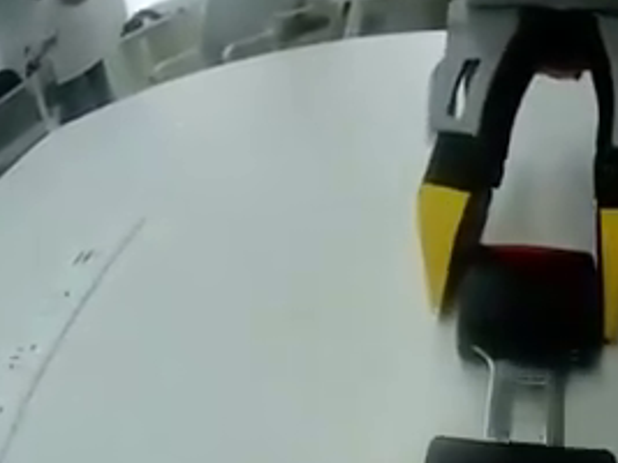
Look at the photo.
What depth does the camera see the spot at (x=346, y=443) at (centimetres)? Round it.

16 cm

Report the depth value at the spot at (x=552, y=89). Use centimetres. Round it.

39 cm

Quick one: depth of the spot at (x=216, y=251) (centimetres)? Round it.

29 cm

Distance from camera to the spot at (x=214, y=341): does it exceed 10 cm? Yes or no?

yes

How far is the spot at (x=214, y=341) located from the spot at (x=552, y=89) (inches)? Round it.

14 in

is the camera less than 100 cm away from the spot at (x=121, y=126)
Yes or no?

yes

